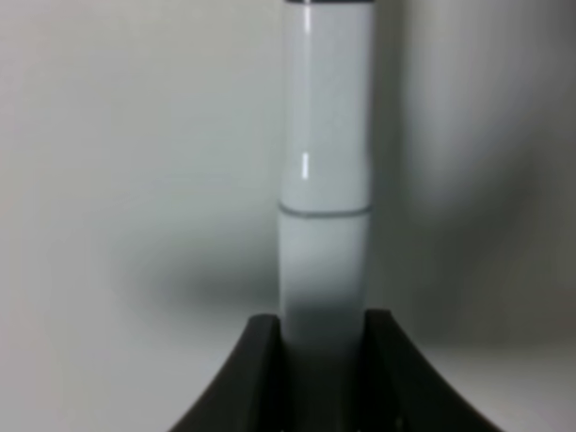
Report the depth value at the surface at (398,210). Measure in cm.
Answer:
In this image, the depth of the surface at (398,210) is roughly 14.1 cm.
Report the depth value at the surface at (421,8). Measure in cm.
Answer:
In this image, the depth of the surface at (421,8) is roughly 11.6 cm.
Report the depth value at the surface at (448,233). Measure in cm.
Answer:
In this image, the depth of the surface at (448,233) is roughly 14.4 cm.
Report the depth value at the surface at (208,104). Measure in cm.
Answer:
In this image, the depth of the surface at (208,104) is roughly 12.8 cm.
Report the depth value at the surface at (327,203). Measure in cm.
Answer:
In this image, the depth of the surface at (327,203) is roughly 9.9 cm.
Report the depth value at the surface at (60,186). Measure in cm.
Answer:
In this image, the depth of the surface at (60,186) is roughly 14.1 cm.
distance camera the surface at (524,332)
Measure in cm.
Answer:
In this image, the depth of the surface at (524,332) is roughly 16.0 cm.
